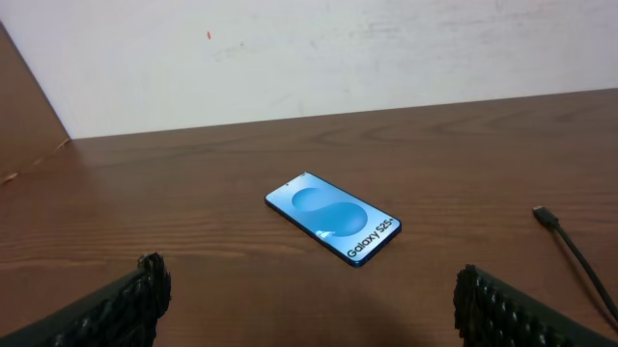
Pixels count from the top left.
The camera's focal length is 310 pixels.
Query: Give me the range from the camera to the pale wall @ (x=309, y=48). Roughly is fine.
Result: 55 centimetres
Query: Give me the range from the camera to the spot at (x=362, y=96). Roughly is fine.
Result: 59 centimetres
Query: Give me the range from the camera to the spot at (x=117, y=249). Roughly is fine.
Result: 36 centimetres
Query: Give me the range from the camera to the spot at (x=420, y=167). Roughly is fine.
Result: 42 centimetres
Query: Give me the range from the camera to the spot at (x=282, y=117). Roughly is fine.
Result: 62 centimetres
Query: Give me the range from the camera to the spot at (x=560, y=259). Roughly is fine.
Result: 28 centimetres
